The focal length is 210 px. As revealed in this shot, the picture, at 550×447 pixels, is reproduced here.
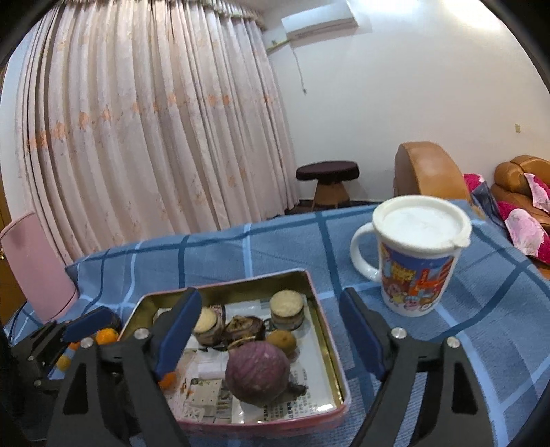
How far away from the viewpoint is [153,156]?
111.0 centimetres

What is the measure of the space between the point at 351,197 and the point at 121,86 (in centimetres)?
250.2

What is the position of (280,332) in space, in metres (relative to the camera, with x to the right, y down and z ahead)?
(0.010, 0.085, 0.171)

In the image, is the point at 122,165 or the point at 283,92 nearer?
the point at 122,165

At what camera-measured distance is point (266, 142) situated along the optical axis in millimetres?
2000

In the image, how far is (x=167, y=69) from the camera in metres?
0.953

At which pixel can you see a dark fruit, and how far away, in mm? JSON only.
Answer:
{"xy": [244, 325], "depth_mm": 184}

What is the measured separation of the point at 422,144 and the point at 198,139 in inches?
58.07

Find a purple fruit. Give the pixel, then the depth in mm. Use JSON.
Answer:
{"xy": [257, 371], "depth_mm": 117}

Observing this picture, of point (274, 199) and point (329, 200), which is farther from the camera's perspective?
point (274, 199)

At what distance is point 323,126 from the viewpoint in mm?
2107

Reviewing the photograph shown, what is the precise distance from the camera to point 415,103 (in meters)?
1.417

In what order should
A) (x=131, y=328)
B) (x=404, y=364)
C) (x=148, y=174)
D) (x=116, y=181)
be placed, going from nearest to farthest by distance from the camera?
1. (x=404, y=364)
2. (x=131, y=328)
3. (x=116, y=181)
4. (x=148, y=174)

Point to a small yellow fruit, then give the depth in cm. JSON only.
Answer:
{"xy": [282, 340], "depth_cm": 16.6}

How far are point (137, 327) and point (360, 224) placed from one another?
0.306 meters

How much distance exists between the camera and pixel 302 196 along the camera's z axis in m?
2.621

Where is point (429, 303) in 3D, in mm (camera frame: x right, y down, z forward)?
(156, 66, 152)

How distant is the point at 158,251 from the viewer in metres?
0.312

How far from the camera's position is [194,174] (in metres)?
1.308

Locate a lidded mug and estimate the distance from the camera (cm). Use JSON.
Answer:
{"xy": [417, 261], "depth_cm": 13.3}

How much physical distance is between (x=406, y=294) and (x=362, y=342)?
0.118 metres
